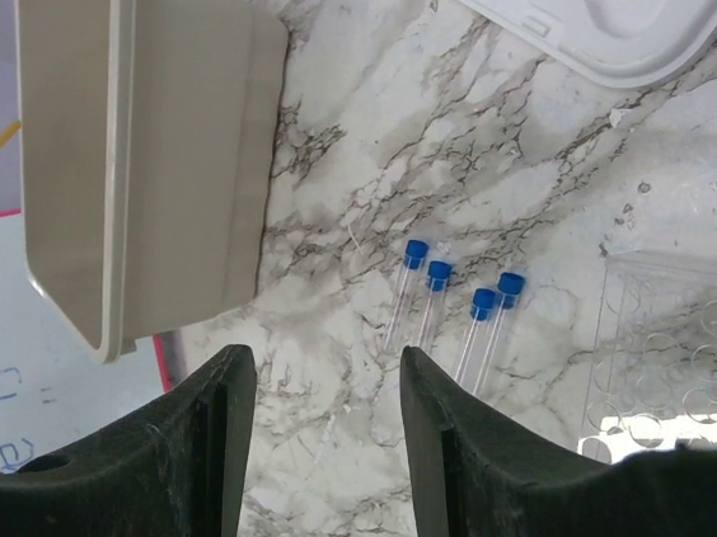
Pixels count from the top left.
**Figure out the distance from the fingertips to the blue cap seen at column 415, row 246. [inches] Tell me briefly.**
8.4 inches, roughly.

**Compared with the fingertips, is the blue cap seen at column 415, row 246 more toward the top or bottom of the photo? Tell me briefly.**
The blue cap seen at column 415, row 246 is nearer the top of the photo than the fingertips.

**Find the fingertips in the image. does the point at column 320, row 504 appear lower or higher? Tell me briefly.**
The point at column 320, row 504 is lower in the image.

